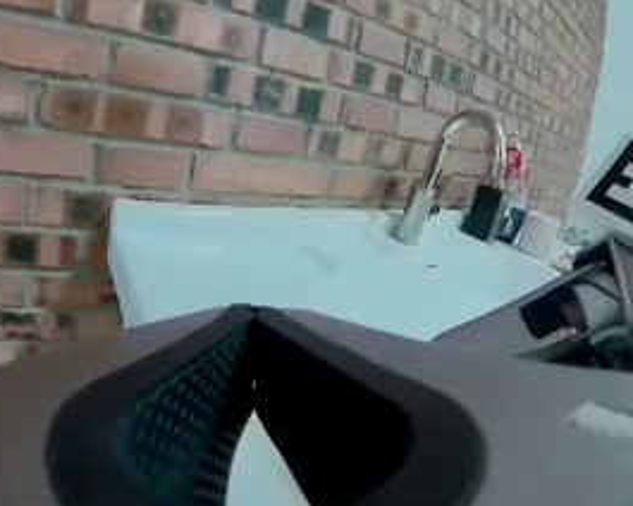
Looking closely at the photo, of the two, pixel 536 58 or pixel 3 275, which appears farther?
pixel 536 58

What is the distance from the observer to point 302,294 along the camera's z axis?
0.443 meters

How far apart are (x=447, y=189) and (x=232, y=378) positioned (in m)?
0.805

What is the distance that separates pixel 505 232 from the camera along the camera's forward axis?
881mm

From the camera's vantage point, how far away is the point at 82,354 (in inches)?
3.15

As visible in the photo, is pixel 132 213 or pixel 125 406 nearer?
pixel 125 406

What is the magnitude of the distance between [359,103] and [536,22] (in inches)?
29.04

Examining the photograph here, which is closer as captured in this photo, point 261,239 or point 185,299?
point 185,299

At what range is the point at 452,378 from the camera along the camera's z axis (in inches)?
3.25

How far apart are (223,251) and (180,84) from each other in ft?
0.705

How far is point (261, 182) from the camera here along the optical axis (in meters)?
0.511

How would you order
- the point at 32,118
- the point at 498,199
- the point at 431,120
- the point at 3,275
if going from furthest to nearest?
the point at 498,199, the point at 431,120, the point at 3,275, the point at 32,118

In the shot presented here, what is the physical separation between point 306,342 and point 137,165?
38.3 cm

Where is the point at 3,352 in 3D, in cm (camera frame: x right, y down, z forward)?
(-40.7, 16.8, 40.0)

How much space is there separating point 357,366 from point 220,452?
53mm

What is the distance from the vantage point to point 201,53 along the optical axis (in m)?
0.368

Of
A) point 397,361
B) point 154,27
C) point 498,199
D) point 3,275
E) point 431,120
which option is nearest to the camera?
point 397,361

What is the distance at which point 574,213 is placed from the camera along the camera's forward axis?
158.6 centimetres

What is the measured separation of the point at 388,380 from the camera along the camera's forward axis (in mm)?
81

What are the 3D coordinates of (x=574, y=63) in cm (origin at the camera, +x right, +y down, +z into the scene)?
(99.8, -61.7, 110.7)

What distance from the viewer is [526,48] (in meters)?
0.834

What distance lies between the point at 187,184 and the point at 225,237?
8.5cm

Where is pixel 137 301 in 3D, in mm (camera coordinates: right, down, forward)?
(-158, 51, 311)
